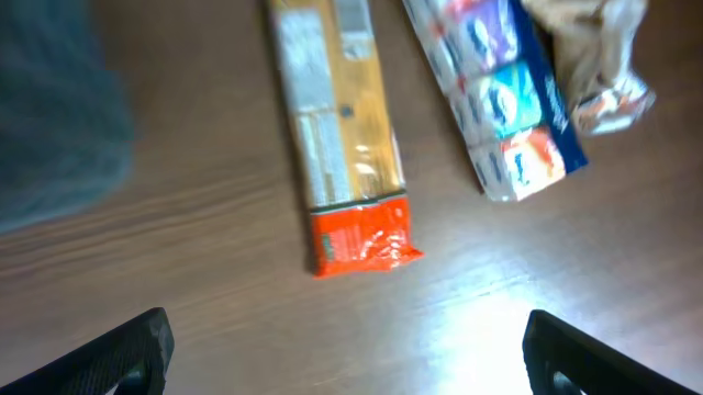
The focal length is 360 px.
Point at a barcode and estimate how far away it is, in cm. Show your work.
Pixel: (353, 32)
Edge pixels: (338, 19), (369, 19)
Size in the image = 369 - 338 = 31 px
True size ≈ 2.6 cm
Distance = focal length * true size / size in the image = 360 * 2.6 / 31 = 30.2 cm
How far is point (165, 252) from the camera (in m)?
0.316
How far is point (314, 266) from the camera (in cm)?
33.1
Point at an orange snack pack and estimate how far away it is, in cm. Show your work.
Pixel: (327, 56)
Edge pixels: (295, 141), (390, 124)
Size in the image = sqrt((390 - 295)^2 + (141 - 124)^2) = 97 px
True size ≈ 8.3 cm
Distance = focal length * true size / size in the image = 360 * 8.3 / 97 = 30.8 cm
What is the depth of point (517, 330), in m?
0.357
